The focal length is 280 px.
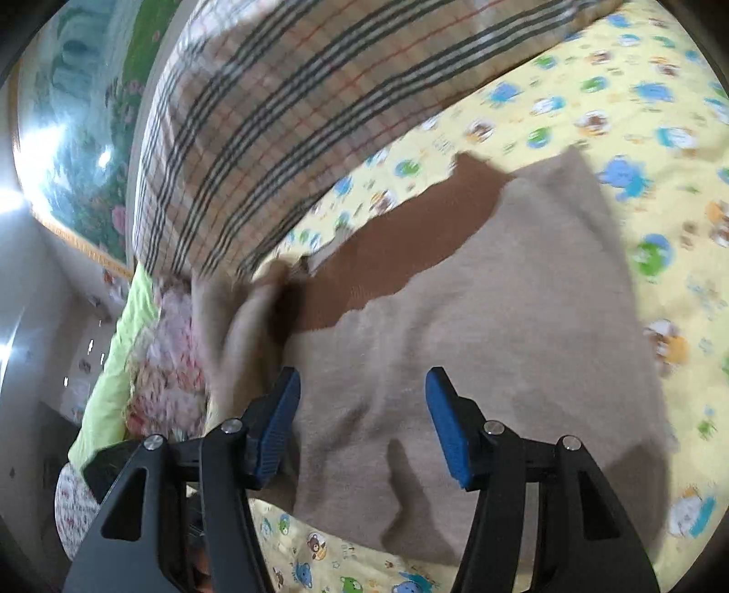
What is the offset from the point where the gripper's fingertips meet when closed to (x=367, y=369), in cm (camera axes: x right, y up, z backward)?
(0.2, -1.3, -6.9)

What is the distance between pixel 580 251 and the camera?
112mm

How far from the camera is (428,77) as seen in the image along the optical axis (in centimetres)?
23.2

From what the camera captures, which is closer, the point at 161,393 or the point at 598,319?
the point at 598,319

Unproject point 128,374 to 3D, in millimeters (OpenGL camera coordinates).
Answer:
(-617, -197, -528)

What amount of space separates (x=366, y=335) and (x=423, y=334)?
0.053 meters

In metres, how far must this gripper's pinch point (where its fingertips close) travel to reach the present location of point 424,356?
0.053

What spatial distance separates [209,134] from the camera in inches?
11.84

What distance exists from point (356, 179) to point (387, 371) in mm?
245

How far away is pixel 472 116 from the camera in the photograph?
0.225 metres

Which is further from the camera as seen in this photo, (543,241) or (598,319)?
(543,241)

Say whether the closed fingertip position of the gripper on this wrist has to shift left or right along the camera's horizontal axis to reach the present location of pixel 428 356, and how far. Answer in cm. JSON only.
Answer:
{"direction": "right", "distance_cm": 3.9}

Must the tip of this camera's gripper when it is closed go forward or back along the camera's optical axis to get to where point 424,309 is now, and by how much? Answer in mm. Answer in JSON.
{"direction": "forward", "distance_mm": 54}

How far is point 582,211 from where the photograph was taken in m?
0.115

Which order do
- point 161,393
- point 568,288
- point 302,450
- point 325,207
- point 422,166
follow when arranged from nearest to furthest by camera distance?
point 568,288
point 302,450
point 422,166
point 325,207
point 161,393

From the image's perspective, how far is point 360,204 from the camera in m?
0.310

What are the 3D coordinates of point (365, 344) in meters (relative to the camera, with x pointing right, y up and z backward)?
(0.003, -0.033, -0.210)

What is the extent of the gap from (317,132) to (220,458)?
14.16 inches

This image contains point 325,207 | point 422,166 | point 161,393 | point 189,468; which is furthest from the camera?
point 161,393

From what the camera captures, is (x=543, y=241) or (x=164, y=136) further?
(x=164, y=136)

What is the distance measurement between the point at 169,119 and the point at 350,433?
0.463 metres

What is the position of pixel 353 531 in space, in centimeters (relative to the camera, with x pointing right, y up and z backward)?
(-0.6, -16.6, -15.1)

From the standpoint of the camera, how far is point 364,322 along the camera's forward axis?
223 millimetres

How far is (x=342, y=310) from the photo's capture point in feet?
0.826

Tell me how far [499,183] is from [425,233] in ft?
0.233

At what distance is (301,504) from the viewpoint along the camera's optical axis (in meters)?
0.195

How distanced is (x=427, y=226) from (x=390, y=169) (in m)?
0.116
